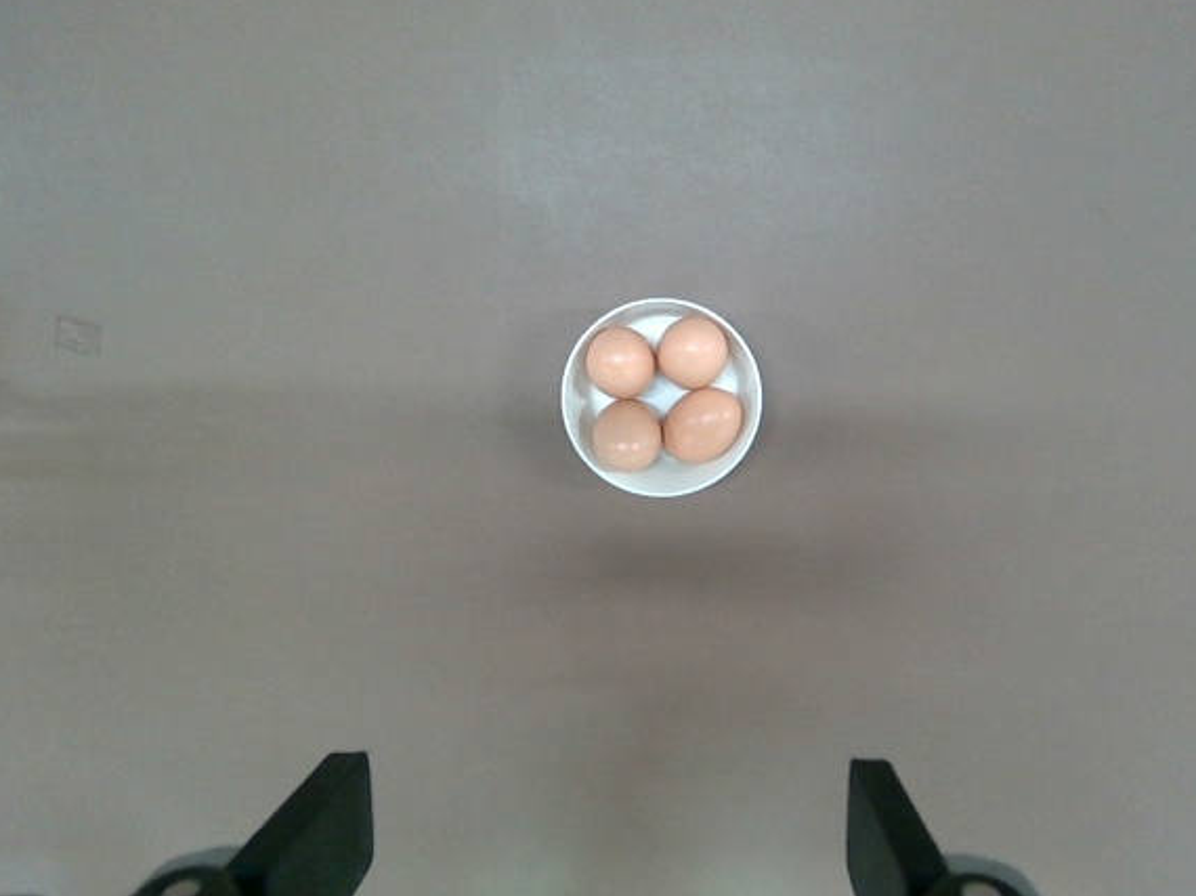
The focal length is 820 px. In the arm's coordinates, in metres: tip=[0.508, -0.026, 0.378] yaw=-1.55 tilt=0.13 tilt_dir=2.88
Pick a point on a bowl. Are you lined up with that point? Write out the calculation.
Bowl: at (672, 477)
Spot straight below the gripper: (666, 442)
Gap right in the picture ≈ 0.004 m
Gap up in the picture ≈ -0.022 m
Picture right, in the arm's axes = (cos(yaw), sin(yaw)) = (cos(-1.55), sin(-1.55)) = (0.021, -1.000)
Picture up, in the arm's axes = (-sin(yaw), cos(yaw)) = (1.000, 0.021)
Move = gap right × picture right + gap up × picture up = 0.004 × (0.021, -1.000) + (-0.022) × (1.000, 0.021) = (-0.022, -0.004) m
Target = tip + move = (0.508, -0.026) + (-0.022, -0.004) = (0.486, -0.030) m
Distance to move = √((-0.022)² + (-0.004)²) = 0.022 m
Lined up (within 0.02 m)? 0.022 ≥ 0.02, so no
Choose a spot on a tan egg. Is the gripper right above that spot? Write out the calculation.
Tan egg: at (626, 439)
Spot straight below the gripper: (666, 442)
Gap right in the picture ≈ -0.024 m
Gap up in the picture ≈ 0.005 m
Picture right, in the arm's axes = (cos(yaw), sin(yaw)) = (cos(-1.55), sin(-1.55)) = (0.021, -1.000)
Picture up, in the arm's axes = (-sin(yaw), cos(yaw)) = (1.000, 0.021)
Move = gap right × picture right + gap up × picture up = -0.024 × (0.021, -1.000) + 0.005 × (1.000, 0.021) = (0.004, 0.024) m
Target = tip + move = (0.508, -0.026) + (0.004, 0.024) = (0.512, -0.002) m
Distance to move = √(0.004² + 0.024²) = 0.024 m
Lined up (within 0.02 m)? 0.024 ≥ 0.02, so no
